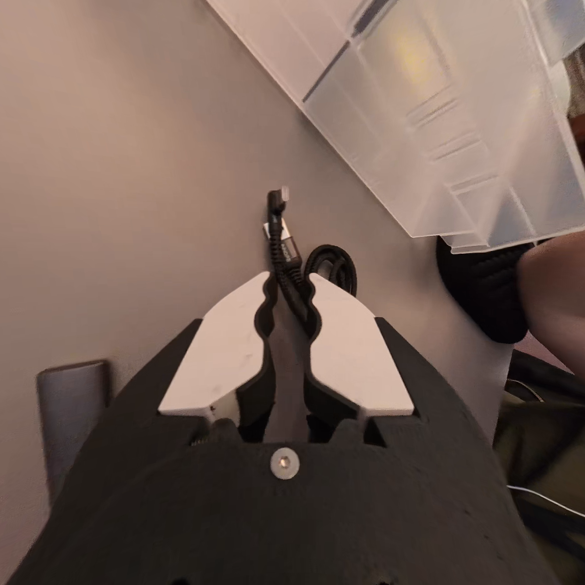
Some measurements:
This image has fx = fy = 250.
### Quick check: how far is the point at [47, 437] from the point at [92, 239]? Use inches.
3.1 inches.

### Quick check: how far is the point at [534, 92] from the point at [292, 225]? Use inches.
4.5 inches.

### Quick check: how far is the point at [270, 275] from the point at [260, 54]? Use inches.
5.0 inches.

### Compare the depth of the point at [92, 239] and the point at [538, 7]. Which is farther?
The point at [538, 7].

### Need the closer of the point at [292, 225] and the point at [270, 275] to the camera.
The point at [270, 275].

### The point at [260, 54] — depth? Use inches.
5.4 inches.

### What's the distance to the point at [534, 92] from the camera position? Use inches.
3.5 inches.

